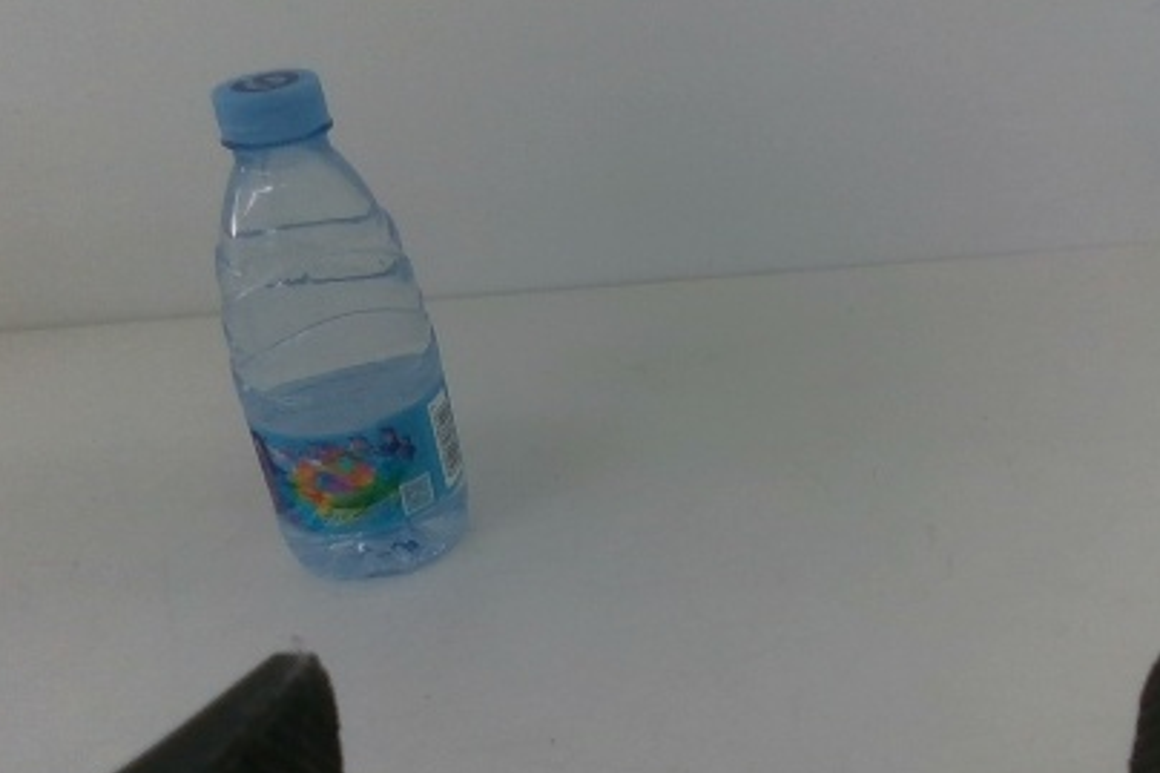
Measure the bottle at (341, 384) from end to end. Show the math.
Real span ≈ 16.8 cm
Edges: (264, 74), (388, 573)
Span in pixels = √((388 - 264)² + (573 - 74)²) = 514 px
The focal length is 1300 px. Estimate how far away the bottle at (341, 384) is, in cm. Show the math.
Distance = focal length × real span / span in pixels = 1300 × 16.8 / 514 = 42.5 cm
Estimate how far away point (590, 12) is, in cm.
59.3
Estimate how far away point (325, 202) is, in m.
0.397
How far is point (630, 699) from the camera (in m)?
0.384
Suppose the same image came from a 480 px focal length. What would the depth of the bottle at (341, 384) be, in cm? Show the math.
Distance = focal length × real span / span in pixels = 480 × 16.8 / 514 = 15.7 cm
